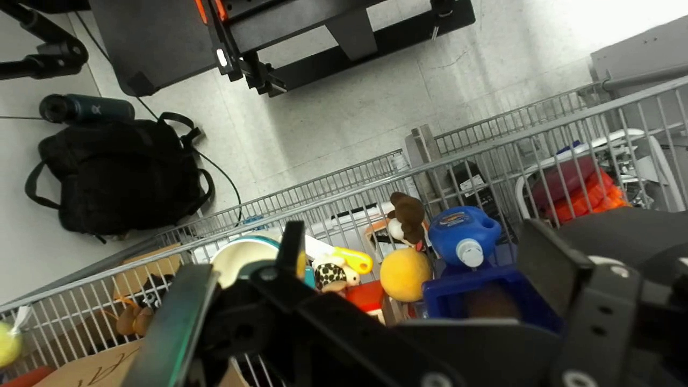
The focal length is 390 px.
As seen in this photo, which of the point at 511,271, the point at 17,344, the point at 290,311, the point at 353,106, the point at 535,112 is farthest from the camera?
the point at 353,106

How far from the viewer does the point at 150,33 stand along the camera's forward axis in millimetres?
488

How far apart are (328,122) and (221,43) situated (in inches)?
31.47

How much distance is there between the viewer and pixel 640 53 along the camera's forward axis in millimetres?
831

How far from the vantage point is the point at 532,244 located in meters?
0.150

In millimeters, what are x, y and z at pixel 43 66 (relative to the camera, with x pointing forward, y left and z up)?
(418, 317, 134)

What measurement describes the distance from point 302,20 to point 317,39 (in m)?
0.773

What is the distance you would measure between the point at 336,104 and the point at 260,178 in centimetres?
34.6

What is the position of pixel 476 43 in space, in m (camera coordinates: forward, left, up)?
(1.127, -0.381, 0.429)

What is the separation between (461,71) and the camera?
1143 millimetres

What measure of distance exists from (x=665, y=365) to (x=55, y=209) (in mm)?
1227

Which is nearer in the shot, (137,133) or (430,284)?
(430,284)

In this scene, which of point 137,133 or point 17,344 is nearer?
point 17,344

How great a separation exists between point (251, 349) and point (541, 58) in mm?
1225

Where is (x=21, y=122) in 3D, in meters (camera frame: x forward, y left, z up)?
(1.007, 0.821, 0.181)

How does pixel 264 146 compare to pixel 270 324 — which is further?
pixel 264 146

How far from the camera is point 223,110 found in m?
1.279

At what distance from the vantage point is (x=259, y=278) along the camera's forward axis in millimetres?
112

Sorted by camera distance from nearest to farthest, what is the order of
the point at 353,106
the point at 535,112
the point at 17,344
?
1. the point at 17,344
2. the point at 535,112
3. the point at 353,106

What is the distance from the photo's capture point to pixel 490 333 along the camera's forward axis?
9.3 centimetres

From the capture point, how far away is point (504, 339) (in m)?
0.090

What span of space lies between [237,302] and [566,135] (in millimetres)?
1156

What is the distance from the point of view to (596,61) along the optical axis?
3.299 ft
